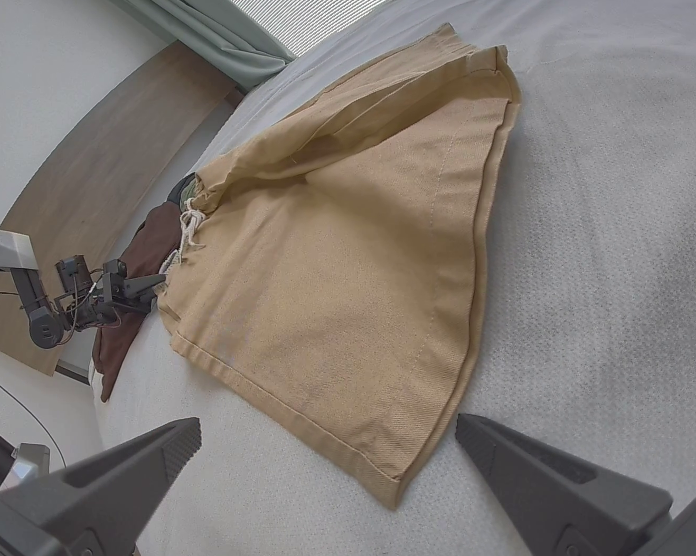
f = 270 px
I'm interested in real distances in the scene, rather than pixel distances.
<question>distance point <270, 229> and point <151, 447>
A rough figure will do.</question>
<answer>It's about 7 inches.</answer>
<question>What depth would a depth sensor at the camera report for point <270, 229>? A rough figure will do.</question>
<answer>9 inches, roughly.</answer>
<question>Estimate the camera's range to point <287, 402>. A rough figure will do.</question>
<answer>Estimated at 5 inches.</answer>
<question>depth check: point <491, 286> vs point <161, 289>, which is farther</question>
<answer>Point <161, 289> is further away.</answer>
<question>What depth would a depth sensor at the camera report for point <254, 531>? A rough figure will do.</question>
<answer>Around 4 inches.</answer>
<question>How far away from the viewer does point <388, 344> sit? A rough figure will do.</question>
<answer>Depth: 5 inches.</answer>
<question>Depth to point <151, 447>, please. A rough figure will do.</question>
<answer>2 inches or so.</answer>
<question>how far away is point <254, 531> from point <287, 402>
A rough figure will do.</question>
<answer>Approximately 3 inches.</answer>
